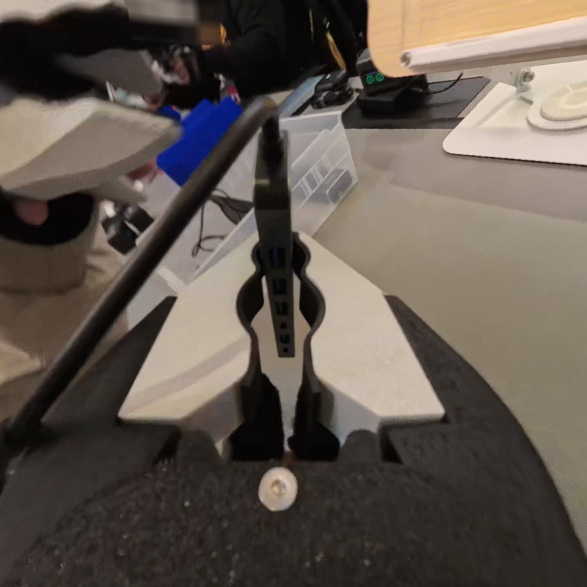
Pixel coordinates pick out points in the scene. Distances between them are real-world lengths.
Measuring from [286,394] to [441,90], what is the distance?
47.9 centimetres

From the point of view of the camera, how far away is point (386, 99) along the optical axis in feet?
1.640

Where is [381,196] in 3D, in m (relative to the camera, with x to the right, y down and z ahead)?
(0.113, -0.128, 0.412)

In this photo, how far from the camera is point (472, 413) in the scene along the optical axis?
0.068 meters

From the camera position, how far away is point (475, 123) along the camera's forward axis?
395mm

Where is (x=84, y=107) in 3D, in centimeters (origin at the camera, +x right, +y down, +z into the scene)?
(-5.8, -5.2, 8.3)

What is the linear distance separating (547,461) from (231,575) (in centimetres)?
23.0

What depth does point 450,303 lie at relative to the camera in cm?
28.6

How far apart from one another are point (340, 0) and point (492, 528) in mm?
1764

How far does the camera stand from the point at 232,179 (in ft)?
1.760

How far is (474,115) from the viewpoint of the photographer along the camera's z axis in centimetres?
40.4

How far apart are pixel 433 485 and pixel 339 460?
0.049 feet

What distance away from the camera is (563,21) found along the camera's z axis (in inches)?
8.34

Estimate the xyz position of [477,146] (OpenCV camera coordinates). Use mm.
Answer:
(214, -174, 370)

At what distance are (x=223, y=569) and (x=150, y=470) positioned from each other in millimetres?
18

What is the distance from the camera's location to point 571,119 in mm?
318

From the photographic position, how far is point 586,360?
218 mm
